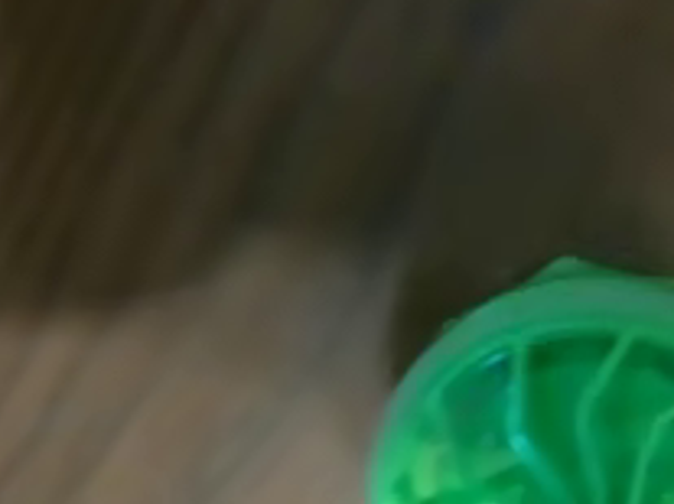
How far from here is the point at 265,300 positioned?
0.14 metres

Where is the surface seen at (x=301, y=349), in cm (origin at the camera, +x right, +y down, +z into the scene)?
(-0.4, 1.3, 14.2)

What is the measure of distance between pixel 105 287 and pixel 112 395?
0.048ft

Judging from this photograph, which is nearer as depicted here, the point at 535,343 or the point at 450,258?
the point at 535,343

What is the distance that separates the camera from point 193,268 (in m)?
0.14

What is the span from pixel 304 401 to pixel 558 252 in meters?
0.04

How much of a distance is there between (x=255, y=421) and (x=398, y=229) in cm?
3.3

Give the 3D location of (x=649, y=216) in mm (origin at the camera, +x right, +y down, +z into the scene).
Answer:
(39, -4, 127)

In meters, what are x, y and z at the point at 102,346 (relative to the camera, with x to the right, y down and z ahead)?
(-0.029, 0.012, 0.149)

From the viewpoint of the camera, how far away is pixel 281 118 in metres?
0.14

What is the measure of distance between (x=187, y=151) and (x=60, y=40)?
0.02m

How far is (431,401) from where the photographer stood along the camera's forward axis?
0.11 m

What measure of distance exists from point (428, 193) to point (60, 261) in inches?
1.94

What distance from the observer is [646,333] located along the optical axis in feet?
0.36

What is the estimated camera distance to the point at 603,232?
0.13 metres

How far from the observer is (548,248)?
13.1cm

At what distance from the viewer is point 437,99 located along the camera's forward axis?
0.13 m

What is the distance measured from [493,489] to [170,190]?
5.8 cm

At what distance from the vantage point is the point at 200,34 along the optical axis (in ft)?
0.45

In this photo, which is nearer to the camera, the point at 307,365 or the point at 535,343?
the point at 535,343

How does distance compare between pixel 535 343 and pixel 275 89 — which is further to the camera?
pixel 275 89
